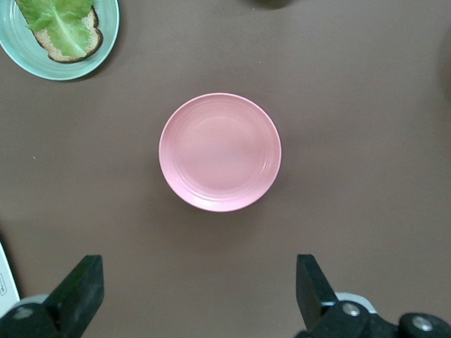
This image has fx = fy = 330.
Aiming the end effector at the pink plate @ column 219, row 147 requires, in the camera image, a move up.
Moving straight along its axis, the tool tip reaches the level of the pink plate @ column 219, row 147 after 39 centimetres.
